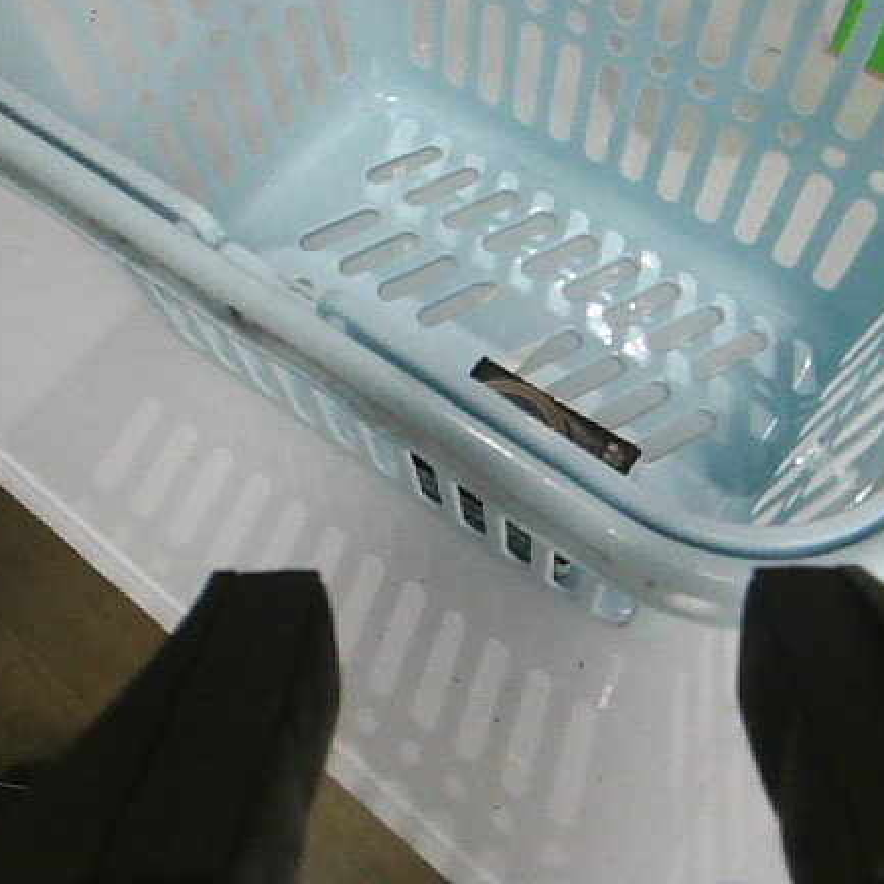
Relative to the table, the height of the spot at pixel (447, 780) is 0 cm.
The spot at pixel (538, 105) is 4 cm above the table.
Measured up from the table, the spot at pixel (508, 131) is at 2 cm.
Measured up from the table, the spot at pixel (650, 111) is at 7 cm.
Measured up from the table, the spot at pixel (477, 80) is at 4 cm.
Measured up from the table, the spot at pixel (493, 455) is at 19 cm.
